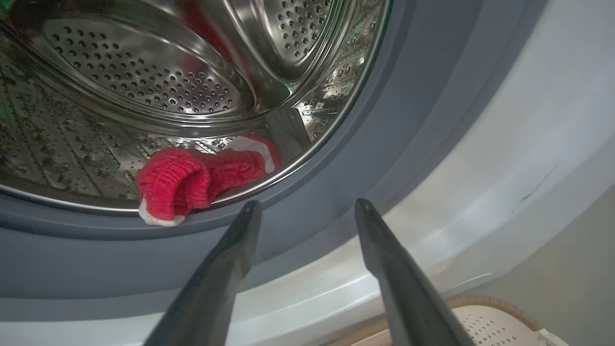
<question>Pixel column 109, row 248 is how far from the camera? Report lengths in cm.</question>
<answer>17.3</answer>
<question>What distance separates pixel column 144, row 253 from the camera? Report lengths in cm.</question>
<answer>17.5</answer>
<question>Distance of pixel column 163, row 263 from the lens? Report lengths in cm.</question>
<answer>17.0</answer>
